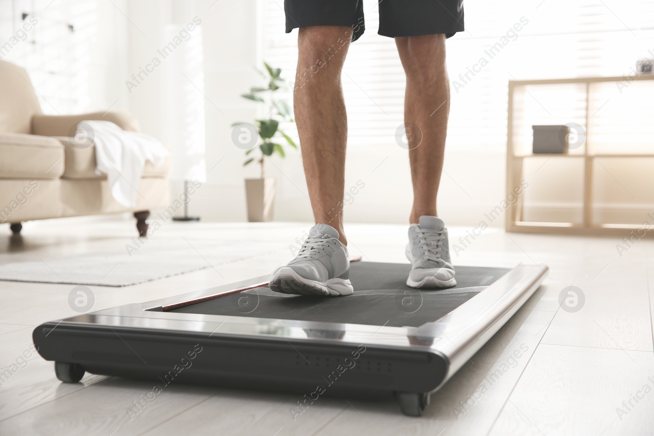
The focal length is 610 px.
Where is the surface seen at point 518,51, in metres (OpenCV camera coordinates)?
(1.34, -1.17, 4.31)

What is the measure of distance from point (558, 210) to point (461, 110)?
113cm

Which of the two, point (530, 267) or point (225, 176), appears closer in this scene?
point (530, 267)

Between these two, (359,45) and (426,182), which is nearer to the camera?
(426,182)

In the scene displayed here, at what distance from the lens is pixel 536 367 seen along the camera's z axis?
0.87 metres

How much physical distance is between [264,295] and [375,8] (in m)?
3.67

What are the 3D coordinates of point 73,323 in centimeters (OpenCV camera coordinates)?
(-34, 14, 83)

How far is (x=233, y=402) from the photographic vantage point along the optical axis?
74cm

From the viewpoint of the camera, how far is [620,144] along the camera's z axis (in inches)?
143

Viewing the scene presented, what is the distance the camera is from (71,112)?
175 inches

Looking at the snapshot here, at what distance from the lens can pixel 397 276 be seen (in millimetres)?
1472

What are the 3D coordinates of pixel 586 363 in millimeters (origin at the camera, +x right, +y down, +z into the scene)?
(381, 214, 899)

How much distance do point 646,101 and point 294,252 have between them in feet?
7.70

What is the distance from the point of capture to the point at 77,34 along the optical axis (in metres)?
4.49

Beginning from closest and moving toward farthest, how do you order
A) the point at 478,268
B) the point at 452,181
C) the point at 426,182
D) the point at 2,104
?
1. the point at 426,182
2. the point at 478,268
3. the point at 2,104
4. the point at 452,181

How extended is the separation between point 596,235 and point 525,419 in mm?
3200

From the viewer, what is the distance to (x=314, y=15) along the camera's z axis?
3.97 feet

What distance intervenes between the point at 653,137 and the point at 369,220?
200 cm

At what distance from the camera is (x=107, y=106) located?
16.0ft

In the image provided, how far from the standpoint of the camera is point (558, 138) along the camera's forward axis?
3602 mm

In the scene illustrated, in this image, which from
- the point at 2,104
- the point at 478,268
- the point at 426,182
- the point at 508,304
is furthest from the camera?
the point at 2,104

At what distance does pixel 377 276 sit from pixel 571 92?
2728 mm
